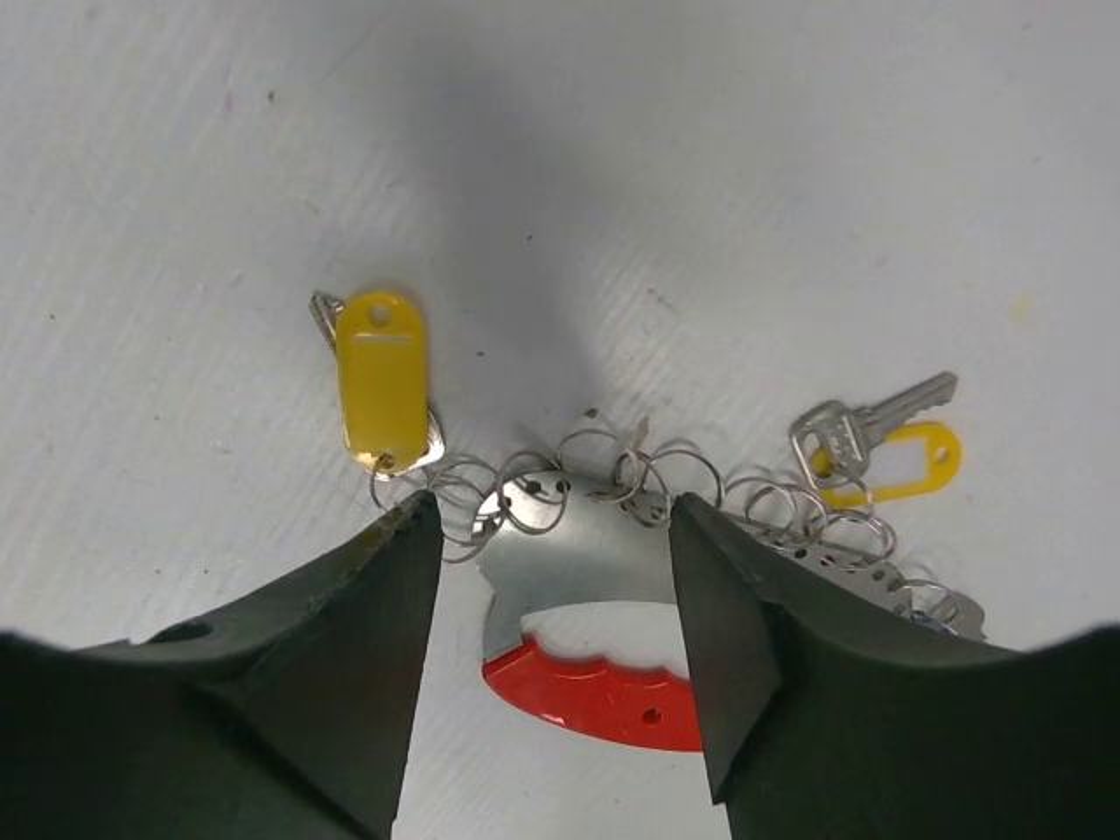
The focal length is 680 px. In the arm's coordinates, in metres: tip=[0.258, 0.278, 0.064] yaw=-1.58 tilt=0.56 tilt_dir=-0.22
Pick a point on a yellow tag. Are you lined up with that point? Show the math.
Yellow tag: at (378, 340)
Going straight down, the gripper lands at: (536, 435)
Gap right in the picture ~ -0.040 m
Gap up in the picture ~ 0.030 m
Picture right, in the arm's axes = (cos(yaw), sin(yaw)) = (cos(-1.58), sin(-1.58)) = (-0.009, -1.000)
Picture up, in the arm's axes = (-sin(yaw), cos(yaw)) = (1.000, -0.009)
Move = gap right * picture right + gap up * picture up = -0.040 * (-0.009, -1.000) + 0.030 * (1.000, -0.009) = (0.030, 0.040) m
New position = tip + move = (0.258, 0.278) + (0.030, 0.040) = (0.288, 0.318) m
Distance to move = sqrt(0.030**2 + 0.040**2) = 0.050 m
Lined up (within 0.02 m)? 0.050 >= 0.02, so no
